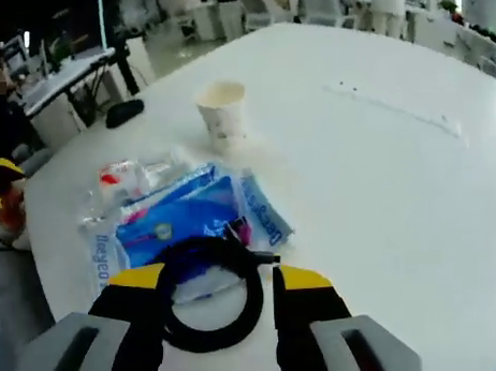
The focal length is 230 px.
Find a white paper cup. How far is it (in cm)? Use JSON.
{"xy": [221, 114], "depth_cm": 26.1}
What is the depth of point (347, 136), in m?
0.28
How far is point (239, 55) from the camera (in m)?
0.63
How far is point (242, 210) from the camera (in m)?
0.21
